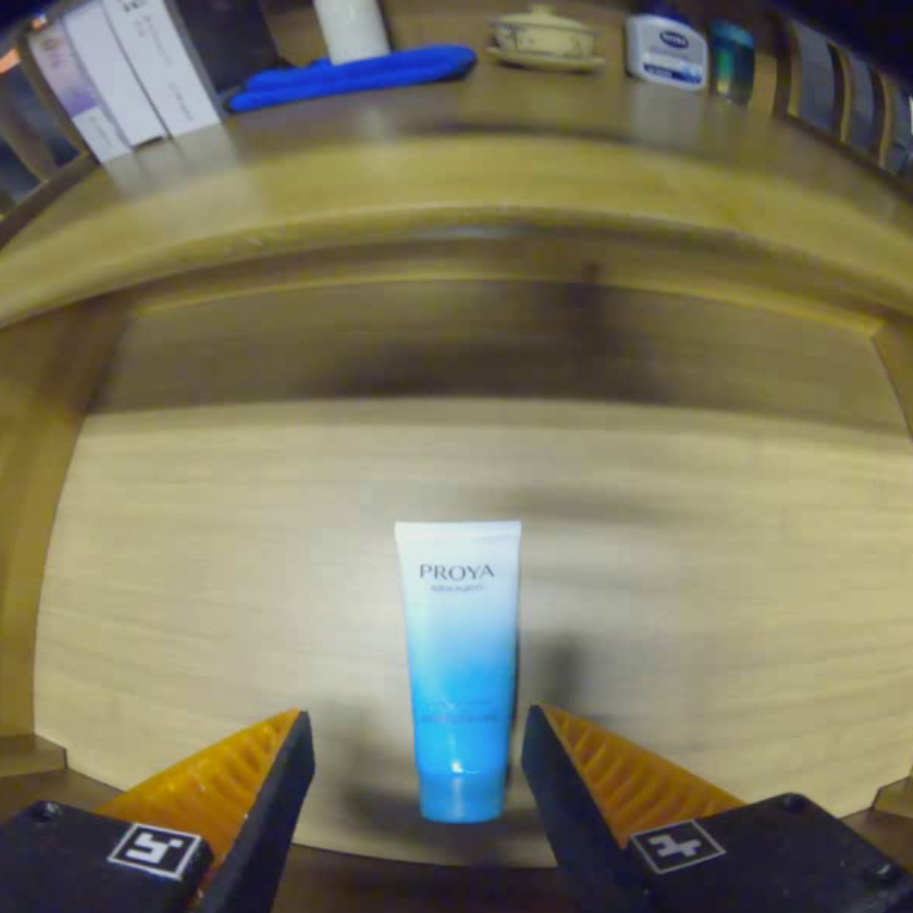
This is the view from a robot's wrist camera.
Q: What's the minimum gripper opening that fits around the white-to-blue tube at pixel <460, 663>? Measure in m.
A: 0.041
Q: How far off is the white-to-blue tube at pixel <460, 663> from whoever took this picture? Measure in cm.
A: 17.4
